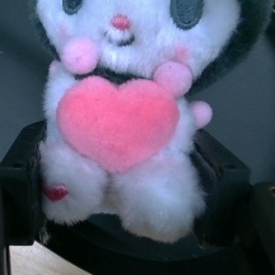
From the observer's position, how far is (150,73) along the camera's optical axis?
0.076 metres

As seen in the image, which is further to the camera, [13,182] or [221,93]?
[221,93]

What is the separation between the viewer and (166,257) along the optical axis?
0.482 feet

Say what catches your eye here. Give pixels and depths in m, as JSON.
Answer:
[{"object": "small white plush toy", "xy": [118, 108], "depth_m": 0.071}]

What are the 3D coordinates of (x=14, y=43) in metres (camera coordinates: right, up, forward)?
(-0.063, 0.049, 0.134)

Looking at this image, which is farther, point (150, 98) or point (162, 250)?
point (162, 250)

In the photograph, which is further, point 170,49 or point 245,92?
point 245,92

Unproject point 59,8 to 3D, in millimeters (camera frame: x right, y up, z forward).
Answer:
(-21, 36, 73)

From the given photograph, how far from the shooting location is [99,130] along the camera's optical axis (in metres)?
0.071

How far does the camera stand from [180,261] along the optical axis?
0.146m

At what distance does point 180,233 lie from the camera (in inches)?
3.00

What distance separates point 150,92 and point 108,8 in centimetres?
2.4

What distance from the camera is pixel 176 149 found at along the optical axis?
0.082m

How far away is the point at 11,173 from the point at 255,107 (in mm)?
126

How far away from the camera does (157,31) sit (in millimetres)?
73

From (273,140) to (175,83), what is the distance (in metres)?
0.098

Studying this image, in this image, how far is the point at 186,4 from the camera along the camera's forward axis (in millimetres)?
71

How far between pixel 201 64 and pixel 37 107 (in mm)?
90
